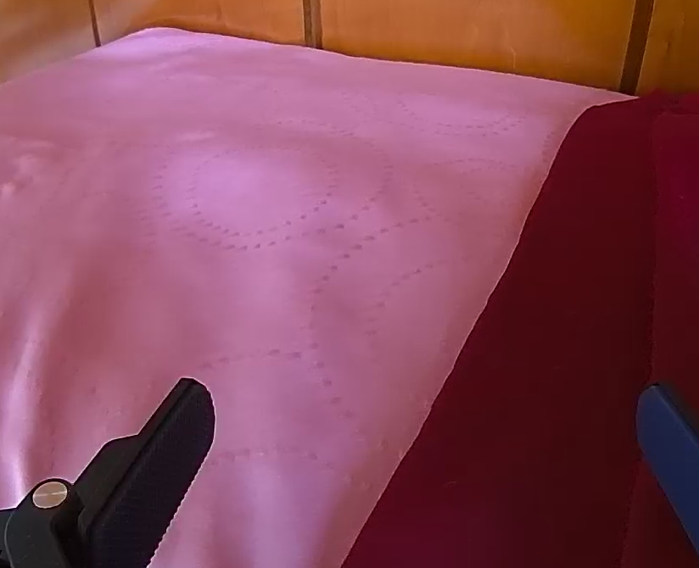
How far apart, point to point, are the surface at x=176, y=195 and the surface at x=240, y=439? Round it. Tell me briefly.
~7 inches

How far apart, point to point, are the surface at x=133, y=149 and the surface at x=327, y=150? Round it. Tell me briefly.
~6 inches

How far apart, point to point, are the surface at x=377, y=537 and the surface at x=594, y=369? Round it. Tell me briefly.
~4 inches

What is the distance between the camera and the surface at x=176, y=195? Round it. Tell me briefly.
Looks like 13 inches.

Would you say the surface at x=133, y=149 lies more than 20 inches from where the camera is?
No.

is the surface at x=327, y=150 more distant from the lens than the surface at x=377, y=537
Yes.

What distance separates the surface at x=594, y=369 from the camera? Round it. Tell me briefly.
Around 7 inches.

